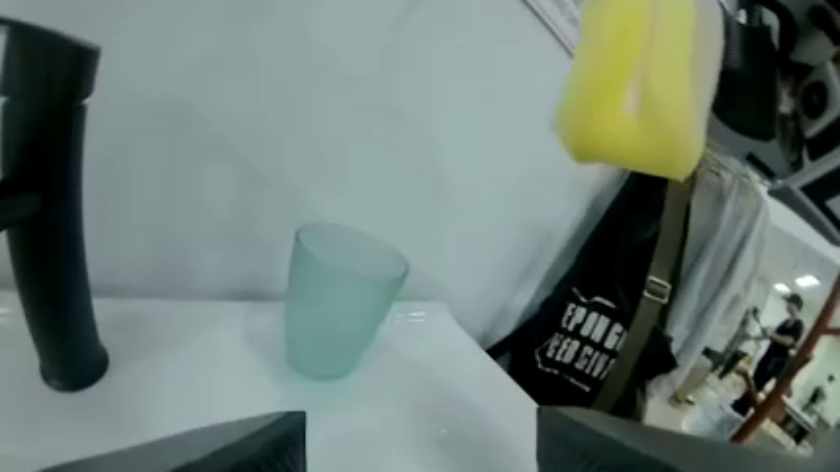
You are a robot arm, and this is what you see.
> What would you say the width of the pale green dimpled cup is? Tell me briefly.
The pale green dimpled cup measures 6.7 centimeters across.
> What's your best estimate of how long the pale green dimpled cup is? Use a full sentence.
Based on the photo, the length of the pale green dimpled cup is estimated at 11.6 centimeters.
